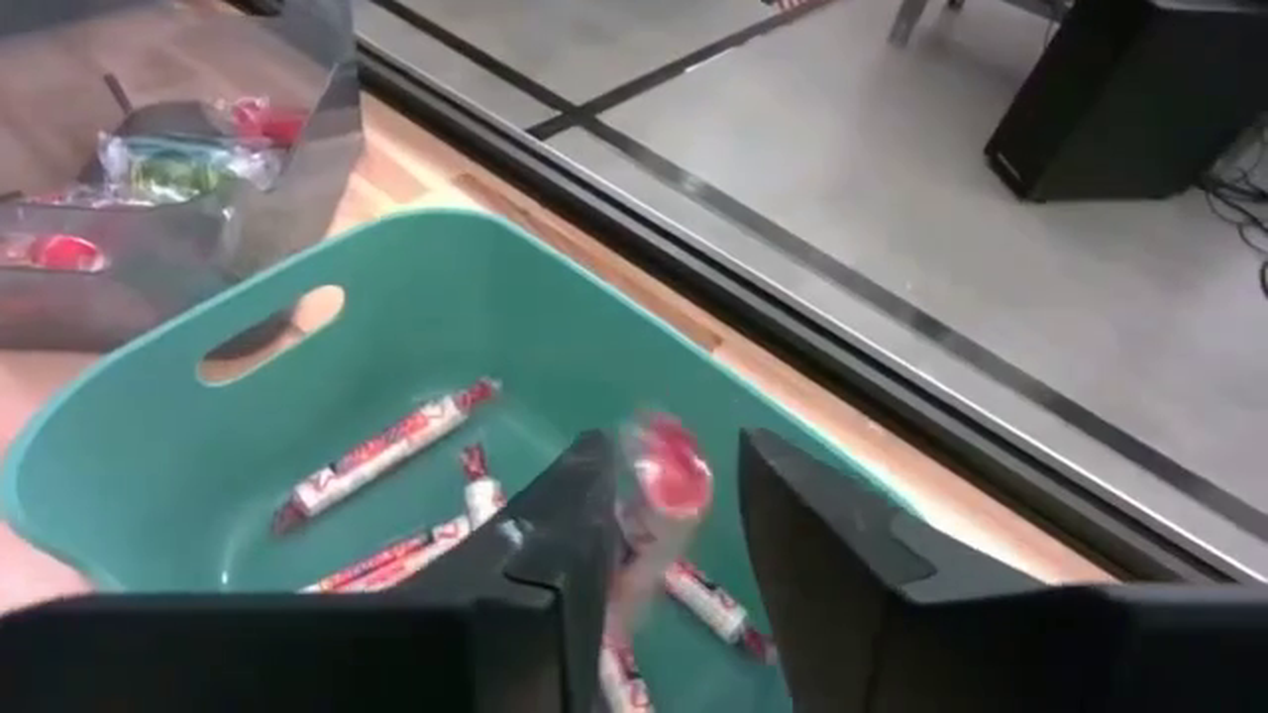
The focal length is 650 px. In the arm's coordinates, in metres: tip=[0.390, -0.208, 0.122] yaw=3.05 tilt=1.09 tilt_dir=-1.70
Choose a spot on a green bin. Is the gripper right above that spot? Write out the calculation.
Green bin: at (179, 414)
Where the gripper would land: (634, 661)
Gap right in the image ≈ -0.132 m
Gap up in the image ≈ 0.046 m
Image right, in the arm's axes = (cos(yaw), sin(yaw)) = (cos(3.05), sin(3.05)) = (-0.996, 0.091)
Image up, in the arm's axes = (-sin(yaw), cos(yaw)) = (-0.091, -0.996)
Move = gap right * image right + gap up * image up = -0.132 * (-0.996, 0.091) + 0.046 * (-0.091, -0.996) = (0.127, -0.058) m
New position = tip + move = (0.390, -0.208) + (0.127, -0.058) = (0.517, -0.266) m
Length of the move = sqrt(0.127^2 + (-0.058)^2) = 0.140 m
Lined up (within 0.02 m)? 0.140 >= 0.02, so no
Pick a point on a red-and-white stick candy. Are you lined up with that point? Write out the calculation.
Red-and-white stick candy: at (712, 601)
Where the gripper would land: (634, 661)
Gap right in the image ≈ 0.025 m
Gap up in the image ≈ 0.019 m
Image right, in the arm's axes = (cos(yaw), sin(yaw)) = (cos(3.05), sin(3.05)) = (-0.996, 0.091)
Image up, in the arm's axes = (-sin(yaw), cos(yaw)) = (-0.091, -0.996)
Move = gap right * image right + gap up * image up = 0.025 * (-0.996, 0.091) + 0.019 * (-0.091, -0.996) = (-0.027, -0.017) m
New position = tip + move = (0.390, -0.208) + (-0.027, -0.017) = (0.363, -0.225) m
Length of the move = sqrt((-0.027)^2 + (-0.017)^2) = 0.032 m
Lined up (within 0.02 m)? 0.032 >= 0.02, so no
